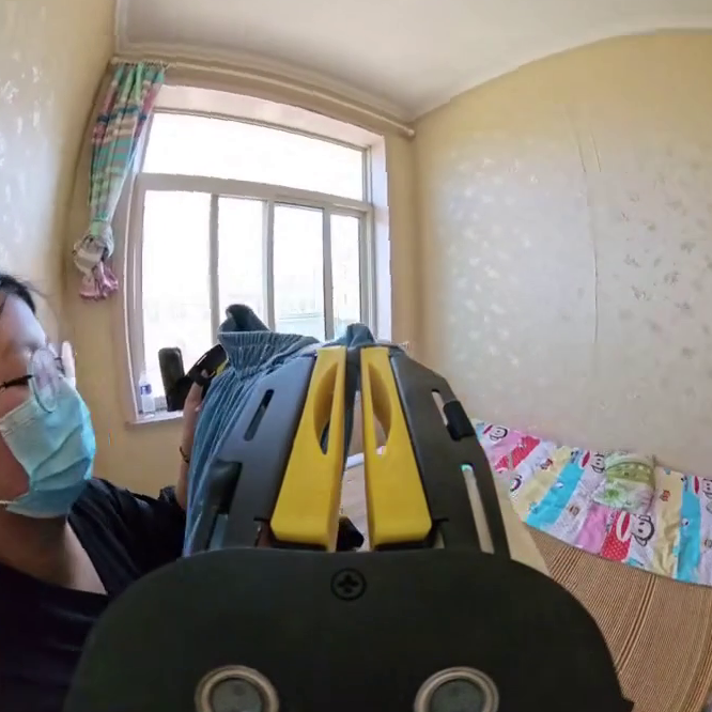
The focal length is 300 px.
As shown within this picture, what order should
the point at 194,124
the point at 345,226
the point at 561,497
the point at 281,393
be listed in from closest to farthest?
the point at 281,393
the point at 561,497
the point at 194,124
the point at 345,226

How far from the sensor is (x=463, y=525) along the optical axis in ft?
0.192

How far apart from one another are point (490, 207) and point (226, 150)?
1701 mm

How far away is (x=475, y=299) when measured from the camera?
5.934ft

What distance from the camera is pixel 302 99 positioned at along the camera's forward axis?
149.9 cm

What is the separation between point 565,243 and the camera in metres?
1.276

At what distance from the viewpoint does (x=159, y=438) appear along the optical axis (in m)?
1.383

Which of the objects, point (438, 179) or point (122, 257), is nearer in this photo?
point (122, 257)

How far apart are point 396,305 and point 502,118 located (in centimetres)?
146.9

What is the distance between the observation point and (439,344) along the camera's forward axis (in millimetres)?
2098

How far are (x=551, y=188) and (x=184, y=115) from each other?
2.211m

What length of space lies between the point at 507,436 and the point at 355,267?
153.7cm

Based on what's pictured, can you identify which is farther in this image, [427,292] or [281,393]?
[427,292]

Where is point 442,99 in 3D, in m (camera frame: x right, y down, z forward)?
(0.645, -1.885, 1.684)

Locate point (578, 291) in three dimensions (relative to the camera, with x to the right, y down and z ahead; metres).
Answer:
(1.133, -0.325, 1.258)

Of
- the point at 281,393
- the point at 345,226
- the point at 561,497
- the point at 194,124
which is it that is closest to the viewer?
the point at 281,393

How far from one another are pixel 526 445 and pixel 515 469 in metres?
0.259

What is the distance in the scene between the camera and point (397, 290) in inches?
83.21

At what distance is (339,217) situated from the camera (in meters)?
2.056

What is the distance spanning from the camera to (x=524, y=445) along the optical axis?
4.768 feet

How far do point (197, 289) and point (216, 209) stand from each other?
50.6 centimetres

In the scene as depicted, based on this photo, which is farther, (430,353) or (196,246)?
(430,353)

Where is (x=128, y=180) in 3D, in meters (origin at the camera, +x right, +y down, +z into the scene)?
(-1.220, -0.944, 1.167)
